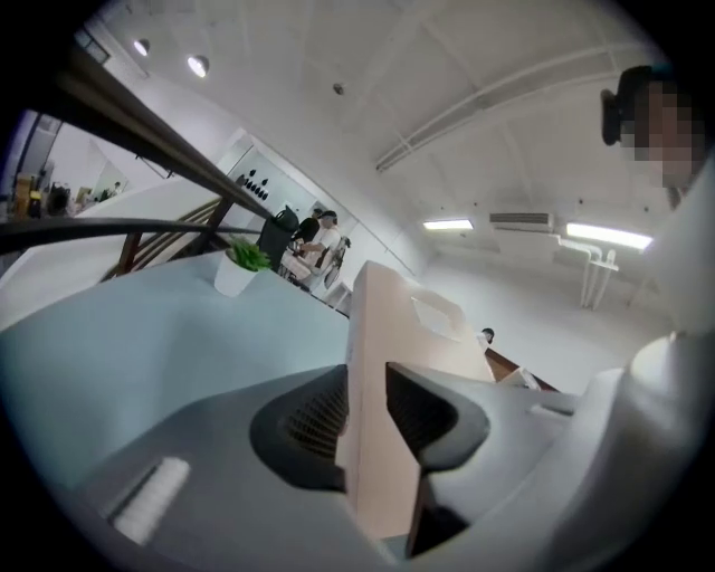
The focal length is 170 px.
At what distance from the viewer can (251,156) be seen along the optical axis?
380.6 cm

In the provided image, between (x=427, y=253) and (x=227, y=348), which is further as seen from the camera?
(x=427, y=253)

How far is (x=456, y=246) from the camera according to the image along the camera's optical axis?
392.7cm

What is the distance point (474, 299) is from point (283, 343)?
3.77 metres

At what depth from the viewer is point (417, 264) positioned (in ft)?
15.09

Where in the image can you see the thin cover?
[375,356]

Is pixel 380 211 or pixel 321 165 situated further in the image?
pixel 380 211

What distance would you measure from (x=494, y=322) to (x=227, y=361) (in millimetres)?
3637

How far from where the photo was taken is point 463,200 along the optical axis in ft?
8.96

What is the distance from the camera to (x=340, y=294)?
402.2 cm

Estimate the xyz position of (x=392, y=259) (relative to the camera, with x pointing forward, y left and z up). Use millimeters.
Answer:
(4319, -852, 623)

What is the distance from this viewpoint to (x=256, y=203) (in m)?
0.88

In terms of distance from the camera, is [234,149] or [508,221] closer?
[508,221]

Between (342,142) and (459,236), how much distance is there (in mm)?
3492

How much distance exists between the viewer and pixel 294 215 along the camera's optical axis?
4.272 ft

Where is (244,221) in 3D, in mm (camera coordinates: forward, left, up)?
(4020, 3257, 1738)

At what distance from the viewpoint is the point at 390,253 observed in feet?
13.93

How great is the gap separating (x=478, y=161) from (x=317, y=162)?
9.988 ft
